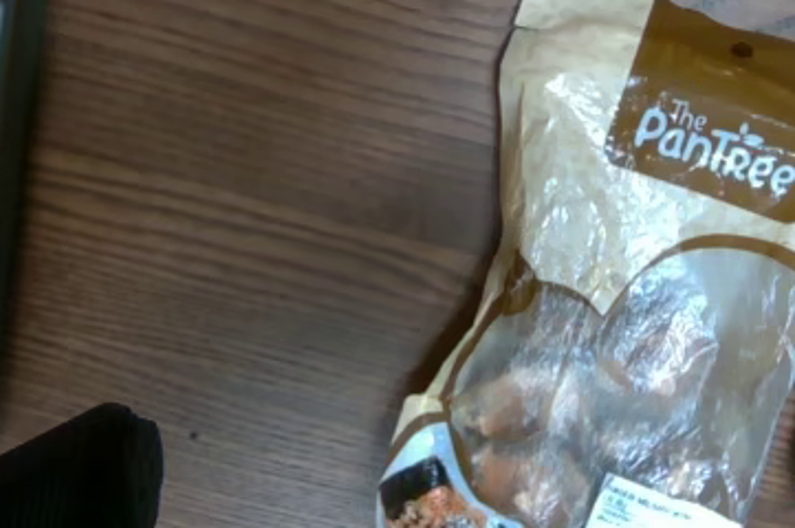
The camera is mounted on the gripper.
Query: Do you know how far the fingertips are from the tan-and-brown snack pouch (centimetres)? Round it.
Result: 16 centimetres.
